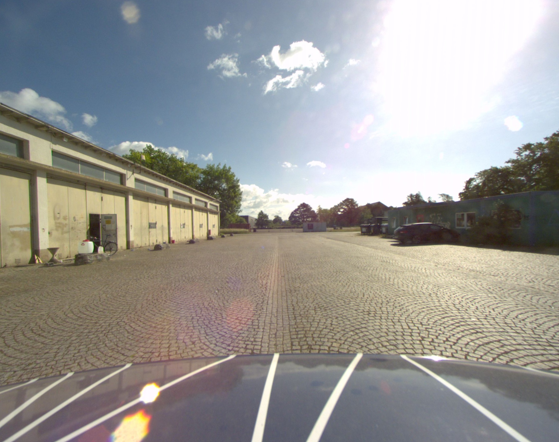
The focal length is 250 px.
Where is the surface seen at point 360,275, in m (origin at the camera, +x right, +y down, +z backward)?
(2.74, 1.85, -8.31)

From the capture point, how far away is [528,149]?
36412mm

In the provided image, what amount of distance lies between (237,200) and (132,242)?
30638 mm

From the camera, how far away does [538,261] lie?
32.8ft

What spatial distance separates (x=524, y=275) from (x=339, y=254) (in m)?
7.49

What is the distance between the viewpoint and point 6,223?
8.69 m

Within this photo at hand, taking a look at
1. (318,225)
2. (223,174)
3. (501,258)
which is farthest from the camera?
(318,225)

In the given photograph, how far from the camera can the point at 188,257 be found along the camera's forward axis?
495 inches

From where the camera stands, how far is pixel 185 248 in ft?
58.3

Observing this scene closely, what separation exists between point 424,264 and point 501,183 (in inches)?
1566

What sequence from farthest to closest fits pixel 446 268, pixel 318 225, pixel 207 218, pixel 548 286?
1. pixel 318 225
2. pixel 207 218
3. pixel 446 268
4. pixel 548 286

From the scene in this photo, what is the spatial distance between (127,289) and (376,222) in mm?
33736

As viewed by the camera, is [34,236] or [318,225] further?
[318,225]

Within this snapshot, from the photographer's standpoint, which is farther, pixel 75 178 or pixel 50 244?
pixel 75 178

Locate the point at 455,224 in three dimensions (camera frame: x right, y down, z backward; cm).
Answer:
(1339, 32, -1899)

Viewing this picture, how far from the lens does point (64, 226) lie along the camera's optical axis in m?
11.0

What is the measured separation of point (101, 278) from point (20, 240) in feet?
15.3

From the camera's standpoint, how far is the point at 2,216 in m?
8.57

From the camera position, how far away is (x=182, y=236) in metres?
24.5

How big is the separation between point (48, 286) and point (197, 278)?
390cm

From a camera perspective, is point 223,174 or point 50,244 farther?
point 223,174

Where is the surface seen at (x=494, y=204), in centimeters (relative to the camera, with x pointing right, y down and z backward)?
(1345, -99, -1563)

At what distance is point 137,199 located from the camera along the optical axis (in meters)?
16.9
